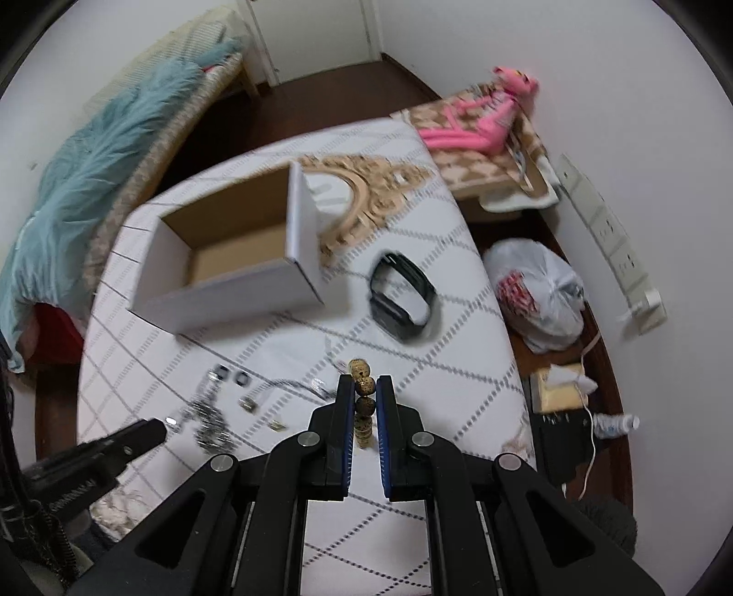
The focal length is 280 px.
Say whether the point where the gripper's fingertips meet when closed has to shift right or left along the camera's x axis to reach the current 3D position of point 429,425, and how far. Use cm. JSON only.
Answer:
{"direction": "right", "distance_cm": 4.6}

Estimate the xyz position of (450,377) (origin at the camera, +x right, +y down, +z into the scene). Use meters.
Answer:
(0.065, 0.049, 0.203)

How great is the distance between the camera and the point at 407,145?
325mm

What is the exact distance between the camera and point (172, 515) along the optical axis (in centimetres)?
4.2

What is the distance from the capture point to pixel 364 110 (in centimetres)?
120.9

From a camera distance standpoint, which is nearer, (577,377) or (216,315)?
(216,315)

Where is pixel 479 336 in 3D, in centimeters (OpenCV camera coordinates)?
(9.1, 1.9, 21.2)

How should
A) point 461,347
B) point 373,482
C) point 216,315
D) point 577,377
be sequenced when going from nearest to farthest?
point 373,482, point 461,347, point 216,315, point 577,377

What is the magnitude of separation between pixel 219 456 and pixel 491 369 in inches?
7.62

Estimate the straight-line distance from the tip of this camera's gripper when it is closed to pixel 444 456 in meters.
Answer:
0.062

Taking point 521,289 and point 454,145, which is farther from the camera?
point 454,145

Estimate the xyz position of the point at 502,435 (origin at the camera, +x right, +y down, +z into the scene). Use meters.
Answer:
(0.102, 0.091, 0.178)

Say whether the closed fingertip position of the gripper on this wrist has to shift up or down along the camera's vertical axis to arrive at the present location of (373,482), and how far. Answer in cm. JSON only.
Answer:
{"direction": "down", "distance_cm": 8.7}

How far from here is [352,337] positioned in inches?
8.99

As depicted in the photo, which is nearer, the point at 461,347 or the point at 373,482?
the point at 373,482

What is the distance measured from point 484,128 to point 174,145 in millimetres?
994

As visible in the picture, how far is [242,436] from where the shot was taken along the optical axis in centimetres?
20.6

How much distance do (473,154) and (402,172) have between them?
0.468 metres

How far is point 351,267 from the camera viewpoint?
0.842ft

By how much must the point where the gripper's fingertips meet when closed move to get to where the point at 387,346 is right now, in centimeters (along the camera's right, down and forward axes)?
(1.6, -0.9, 9.1)

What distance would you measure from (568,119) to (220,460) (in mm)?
767

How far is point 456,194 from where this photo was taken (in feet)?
1.917

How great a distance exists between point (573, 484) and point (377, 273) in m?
0.673

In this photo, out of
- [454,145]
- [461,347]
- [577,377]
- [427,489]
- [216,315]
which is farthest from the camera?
[454,145]

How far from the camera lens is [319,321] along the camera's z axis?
239 mm

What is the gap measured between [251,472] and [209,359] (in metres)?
0.210

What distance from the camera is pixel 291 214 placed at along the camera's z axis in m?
0.198
